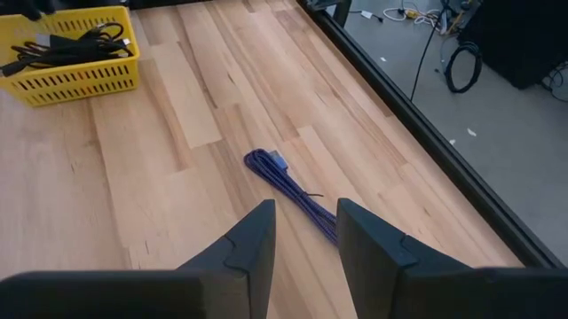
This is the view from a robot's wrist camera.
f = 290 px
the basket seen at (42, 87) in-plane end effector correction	left by 28 centimeters, up by 2 centimeters
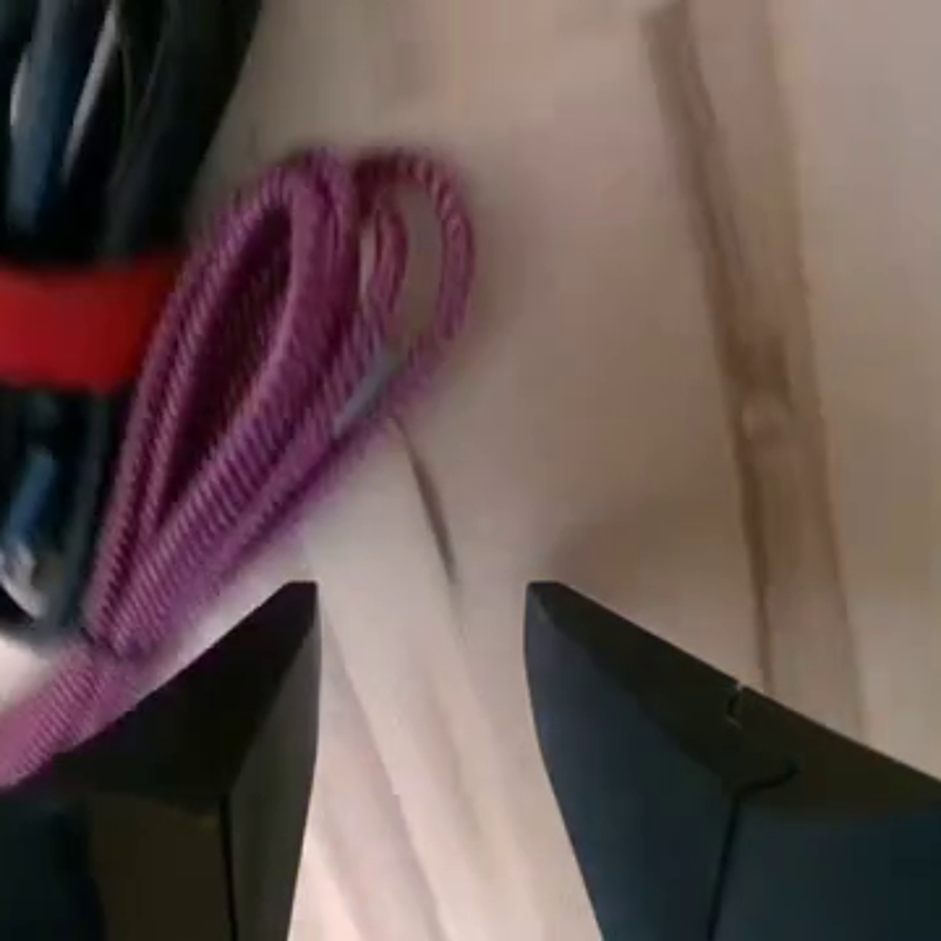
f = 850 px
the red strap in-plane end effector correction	left by 5 centimeters, up by 4 centimeters
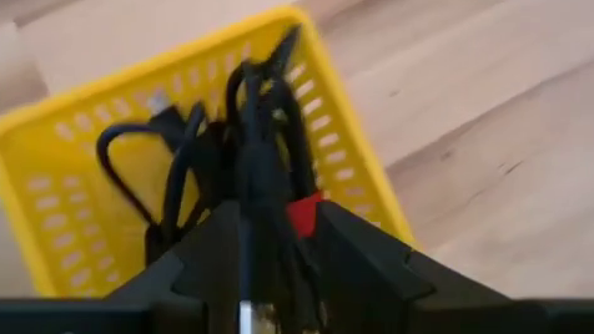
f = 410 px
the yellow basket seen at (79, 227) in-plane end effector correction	left by 7 centimeters, down by 2 centimeters
